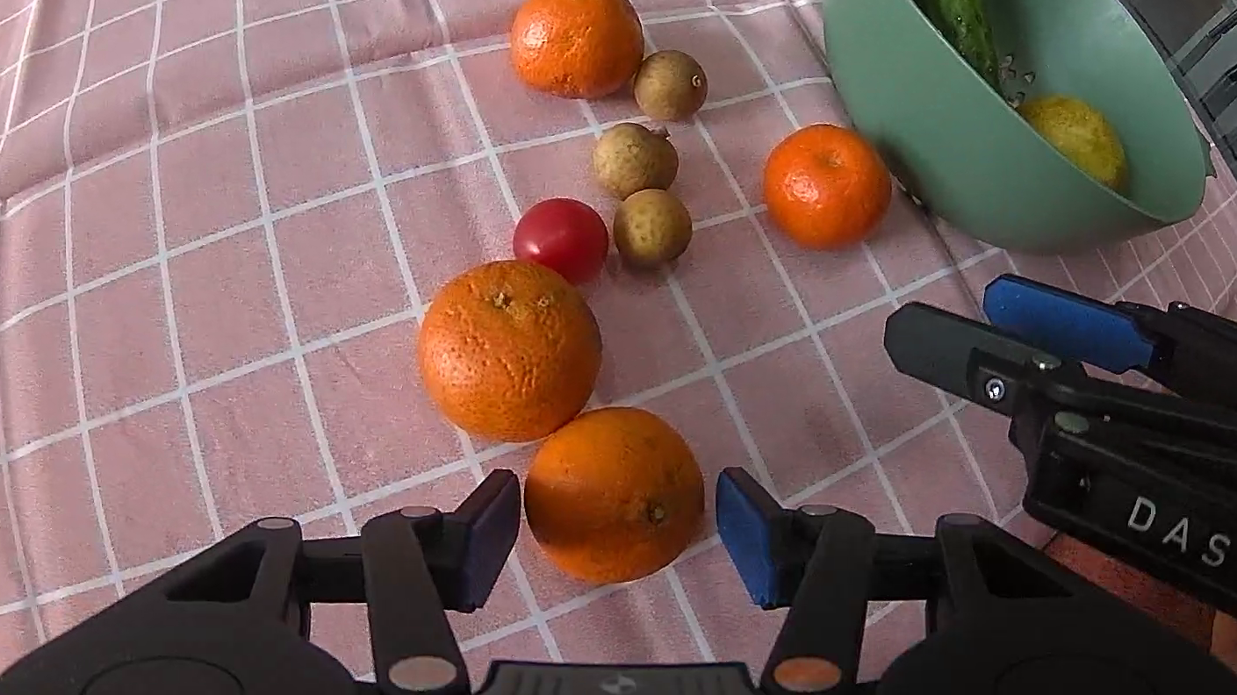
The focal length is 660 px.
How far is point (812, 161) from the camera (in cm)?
19.6
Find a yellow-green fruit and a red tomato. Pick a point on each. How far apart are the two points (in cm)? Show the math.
Yellow-green fruit: pixel (1069, 124), depth: about 20.9 cm
Red tomato: pixel (562, 234), depth: about 17.8 cm
Offset in the image plane: about 20.6 cm
Depth offset = 20.9 - 17.8 = 3.1 cm
Distance = sqrt(offset in the image plane^2 + depth offset^2) = sqrt(20.6^2 + 3.1^2) = 20.8 cm
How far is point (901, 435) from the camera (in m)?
0.205
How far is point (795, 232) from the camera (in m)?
0.207
